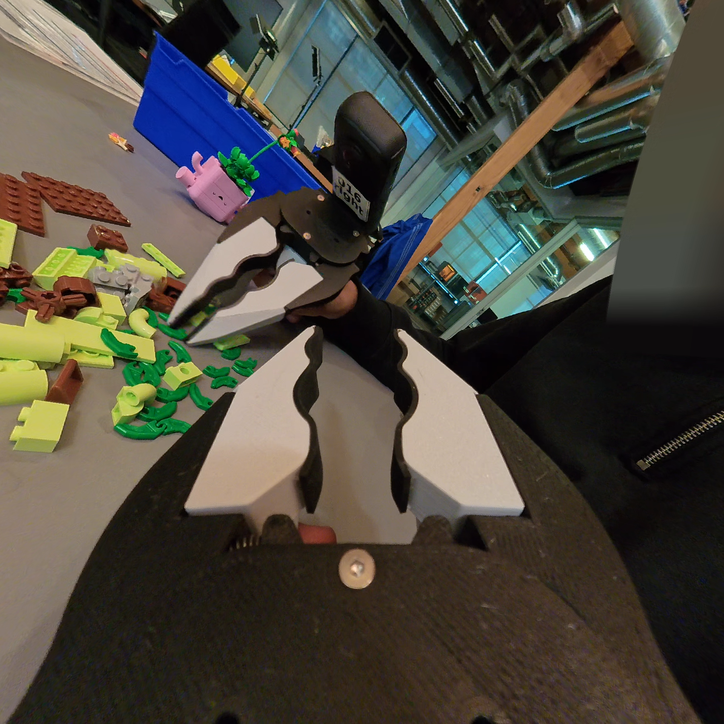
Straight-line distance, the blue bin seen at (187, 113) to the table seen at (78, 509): 0.459m.
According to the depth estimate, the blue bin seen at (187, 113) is 0.371m from the camera.
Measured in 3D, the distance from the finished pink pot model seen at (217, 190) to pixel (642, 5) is 2.959m.
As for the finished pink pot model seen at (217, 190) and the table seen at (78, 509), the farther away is the finished pink pot model.
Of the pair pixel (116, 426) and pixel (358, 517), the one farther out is pixel (358, 517).
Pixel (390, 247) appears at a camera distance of 2.117m.
